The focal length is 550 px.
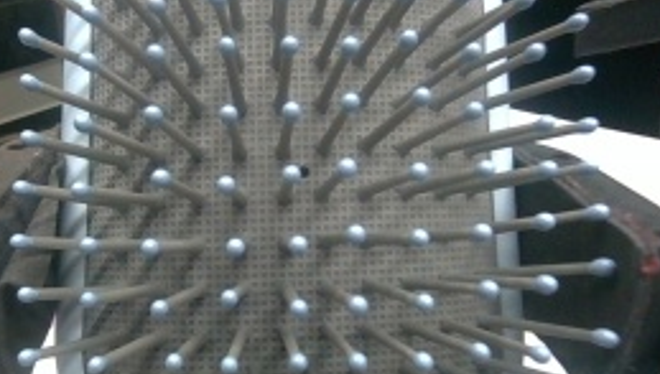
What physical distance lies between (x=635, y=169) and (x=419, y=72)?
16.42 inches

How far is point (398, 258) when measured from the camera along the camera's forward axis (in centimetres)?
9.5

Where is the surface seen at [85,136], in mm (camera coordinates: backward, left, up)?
(-89, 41, 9)

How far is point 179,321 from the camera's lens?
0.286 ft

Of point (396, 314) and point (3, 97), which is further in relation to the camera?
point (3, 97)

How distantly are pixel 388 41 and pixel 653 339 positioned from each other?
2.40 inches

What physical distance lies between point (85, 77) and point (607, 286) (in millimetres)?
88

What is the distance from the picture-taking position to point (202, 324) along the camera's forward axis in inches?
3.46

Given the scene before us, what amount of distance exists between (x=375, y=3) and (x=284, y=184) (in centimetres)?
3.8

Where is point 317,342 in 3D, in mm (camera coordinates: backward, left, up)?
(-90, 2, -26)

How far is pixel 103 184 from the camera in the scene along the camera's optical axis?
0.293 ft

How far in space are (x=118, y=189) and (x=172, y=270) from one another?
17 millimetres

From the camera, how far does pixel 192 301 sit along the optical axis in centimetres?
8.7

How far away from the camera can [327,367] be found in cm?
9.0

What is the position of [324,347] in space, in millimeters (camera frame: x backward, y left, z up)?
(-90, 1, -26)

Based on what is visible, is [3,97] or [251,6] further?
[3,97]

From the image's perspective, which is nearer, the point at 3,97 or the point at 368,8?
the point at 368,8

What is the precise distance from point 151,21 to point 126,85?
1.2cm

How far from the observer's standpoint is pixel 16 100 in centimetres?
155.1

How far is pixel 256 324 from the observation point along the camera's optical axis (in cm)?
8.9

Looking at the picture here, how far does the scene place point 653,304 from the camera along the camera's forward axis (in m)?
0.080
